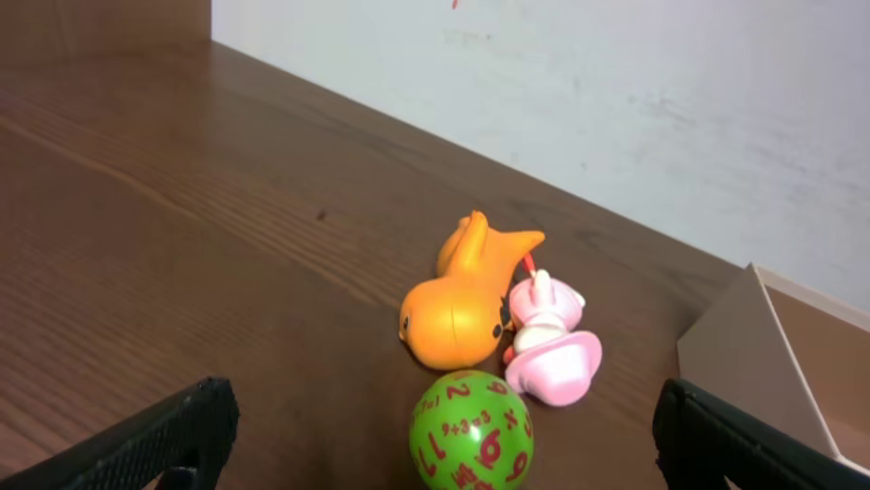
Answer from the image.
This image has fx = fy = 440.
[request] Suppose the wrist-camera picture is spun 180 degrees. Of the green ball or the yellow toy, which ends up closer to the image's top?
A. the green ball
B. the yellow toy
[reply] A
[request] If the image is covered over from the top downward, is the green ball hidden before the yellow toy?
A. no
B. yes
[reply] A
